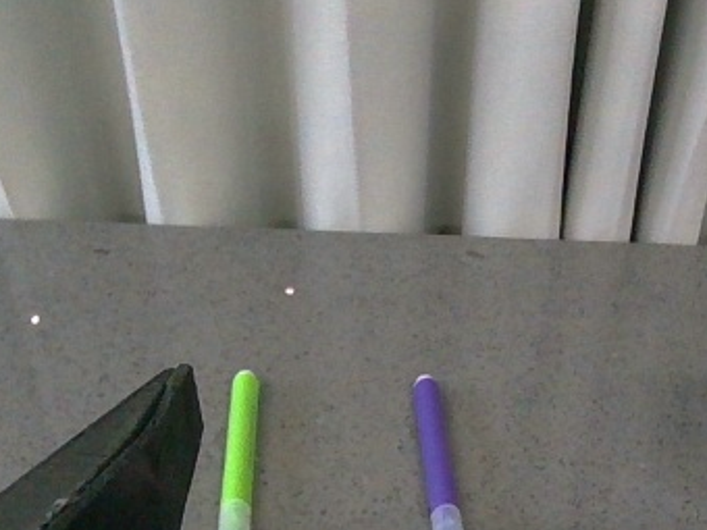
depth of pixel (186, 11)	0.583 meters
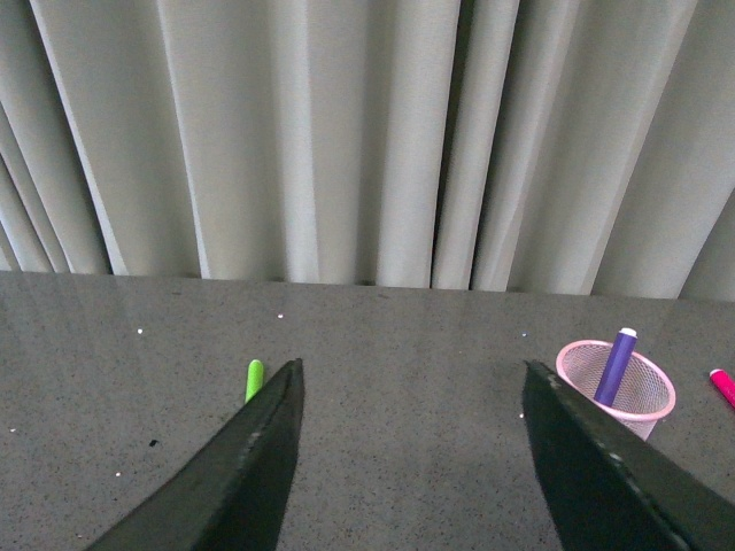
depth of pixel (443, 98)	0.517 meters
